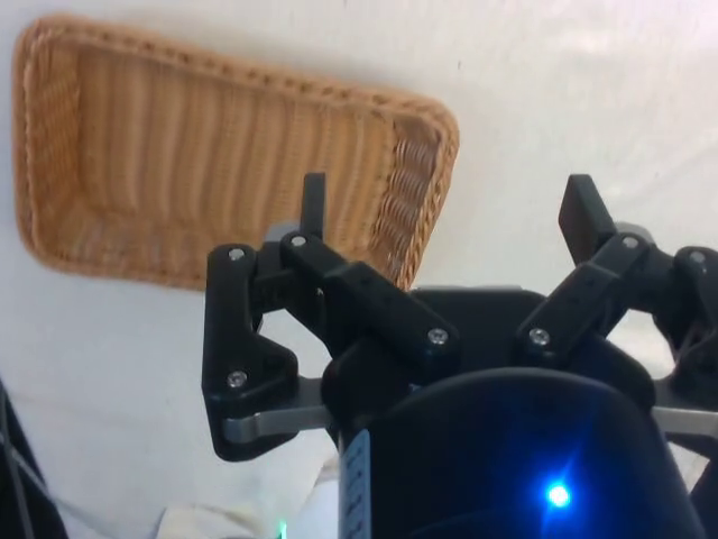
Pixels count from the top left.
[request] How far back from the lens is pixel <123, 120>? (in mm) Roughly is fine.
[reply] 506 millimetres
[request] How far back from the lens is the basket near <214, 168>? (in mm) Roughly is fine.
[reply] 536 millimetres
[request] How far back from the lens is pixel <3, 301>? (in mm) Roughly is fine.
[reply] 616 millimetres
[request] How far back from the lens is pixel <259, 168>? (in mm) Roughly is fine.
[reply] 539 millimetres
[request] How far back from the lens is pixel <454, 85>? (in mm) Roughly is fine.
[reply] 518 millimetres
[request] How far back from the lens is pixel <37, 490>? (in mm) Roughly is fine.
[reply] 792 millimetres
